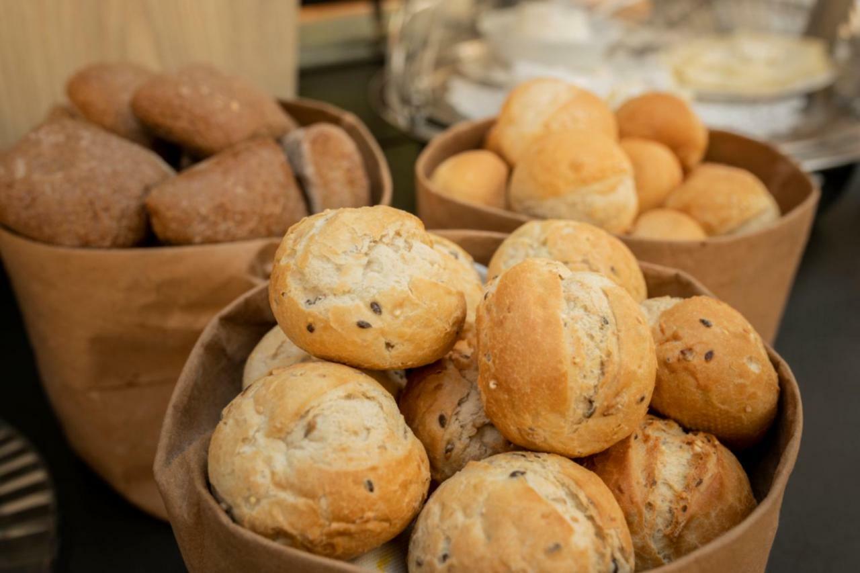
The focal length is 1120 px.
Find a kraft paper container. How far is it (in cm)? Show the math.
Position in the image: (708, 260)
Endpoints: (415, 178), (804, 247)
Apparent span = √((804 − 415)² + (247 − 178)²) = 395 px
True span ≈ 21.2 cm
Depth = focal length × true span ÷ apparent span = 1120 × 21.2 ÷ 395 = 60.1 cm
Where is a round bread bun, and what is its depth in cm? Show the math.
Position in the image: (522, 520)
Endpoints: (415, 522), (623, 518)
Apparent span = √((623 − 415)² + (522 − 518)²) = 208 px
True span ≈ 7.8 cm
Depth = focal length × true span ÷ apparent span = 1120 × 7.8 ÷ 208 = 42.0 cm
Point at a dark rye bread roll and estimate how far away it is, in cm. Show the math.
Position in the image: (207, 109)
Endpoints: (132, 100), (295, 122)
Apparent span = √((295 − 132)² + (122 − 100)²) = 164 px
True span ≈ 9.3 cm
Depth = focal length × true span ÷ apparent span = 1120 × 9.3 ÷ 164 = 63.5 cm
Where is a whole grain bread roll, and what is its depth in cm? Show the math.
Position in the image: (318, 460)
Endpoints: (215, 431), (426, 491)
Apparent span = √((426 − 215)² + (491 − 431)²) = 219 px
True span ≈ 8.5 cm
Depth = focal length × true span ÷ apparent span = 1120 × 8.5 ÷ 219 = 43.5 cm
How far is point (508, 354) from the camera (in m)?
0.436
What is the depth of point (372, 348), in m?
0.456
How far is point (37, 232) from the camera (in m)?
0.562
